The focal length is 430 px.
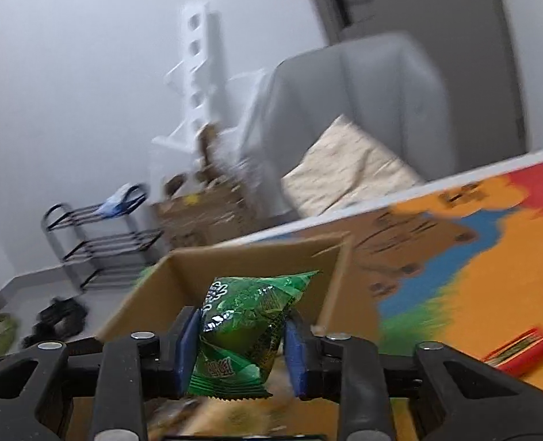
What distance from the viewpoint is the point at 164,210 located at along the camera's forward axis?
1826 mm

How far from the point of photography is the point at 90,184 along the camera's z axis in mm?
2159

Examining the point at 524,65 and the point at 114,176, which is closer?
the point at 524,65

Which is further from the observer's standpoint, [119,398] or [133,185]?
[133,185]

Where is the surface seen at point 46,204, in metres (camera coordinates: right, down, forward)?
(-1.293, -0.090, 2.244)

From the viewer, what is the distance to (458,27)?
1666mm

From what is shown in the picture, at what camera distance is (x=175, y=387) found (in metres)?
0.096

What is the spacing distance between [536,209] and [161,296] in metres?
0.389

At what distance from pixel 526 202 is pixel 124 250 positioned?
6.858ft

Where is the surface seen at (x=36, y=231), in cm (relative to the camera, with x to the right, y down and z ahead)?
(-141.7, 7.4, 233.6)

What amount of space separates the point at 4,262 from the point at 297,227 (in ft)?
8.660

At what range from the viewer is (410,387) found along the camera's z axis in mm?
88

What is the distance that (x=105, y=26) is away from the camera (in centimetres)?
179.4

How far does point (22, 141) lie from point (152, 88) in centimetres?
86.1

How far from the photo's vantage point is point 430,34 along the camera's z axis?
1.699 metres

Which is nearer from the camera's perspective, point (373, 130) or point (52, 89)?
point (373, 130)

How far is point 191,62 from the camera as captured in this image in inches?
69.54
